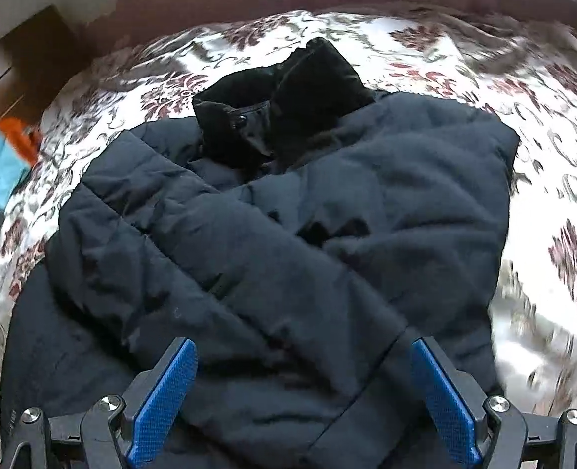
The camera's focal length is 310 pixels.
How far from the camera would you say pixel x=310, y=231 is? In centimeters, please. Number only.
23.1
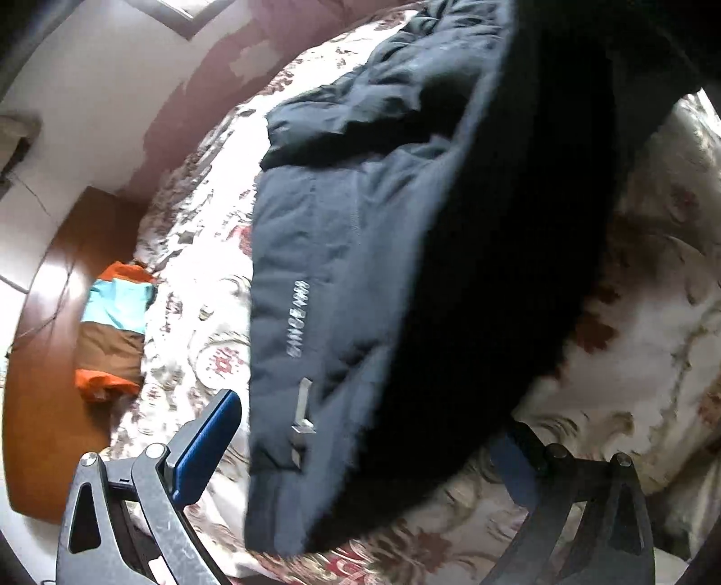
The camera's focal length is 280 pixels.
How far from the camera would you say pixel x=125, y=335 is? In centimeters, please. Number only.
59.6
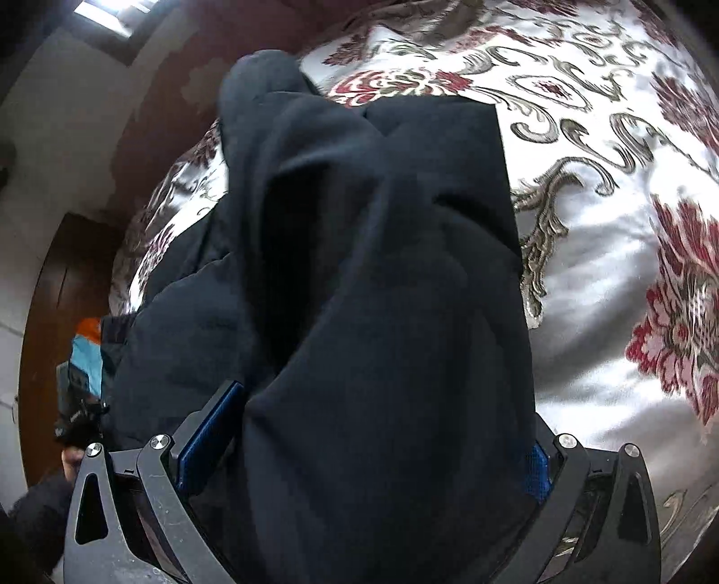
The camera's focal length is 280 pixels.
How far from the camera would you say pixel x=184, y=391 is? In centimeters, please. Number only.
10.5
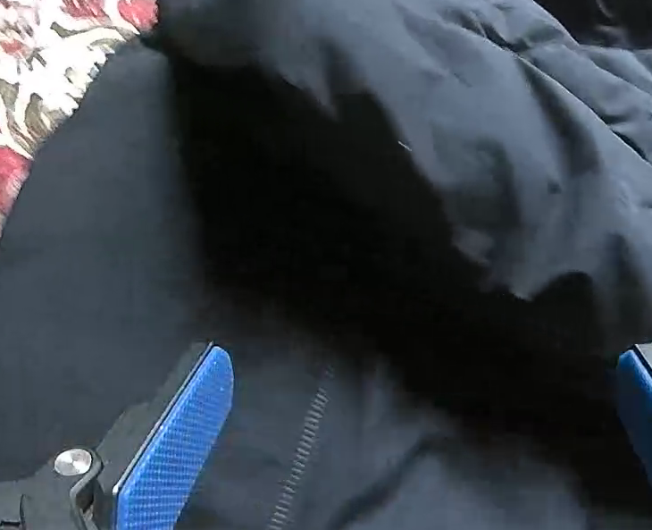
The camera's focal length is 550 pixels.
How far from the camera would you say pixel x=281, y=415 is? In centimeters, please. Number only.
15.7
